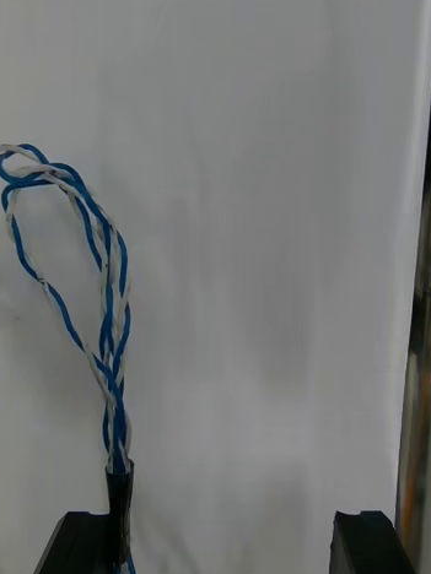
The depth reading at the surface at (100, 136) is 10.5 centimeters.
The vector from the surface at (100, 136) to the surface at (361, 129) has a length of 5.8 centimeters.
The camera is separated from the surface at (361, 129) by 10.9 centimeters.
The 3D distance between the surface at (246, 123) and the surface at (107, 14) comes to 3.6 centimeters.
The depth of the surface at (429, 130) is 10.9 centimeters.
